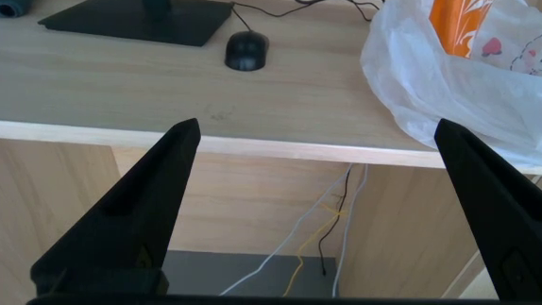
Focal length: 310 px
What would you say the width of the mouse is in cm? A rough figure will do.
roughly 5 centimeters
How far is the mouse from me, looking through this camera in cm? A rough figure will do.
roughly 37 centimeters
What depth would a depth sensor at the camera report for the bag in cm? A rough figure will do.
roughly 21 centimeters
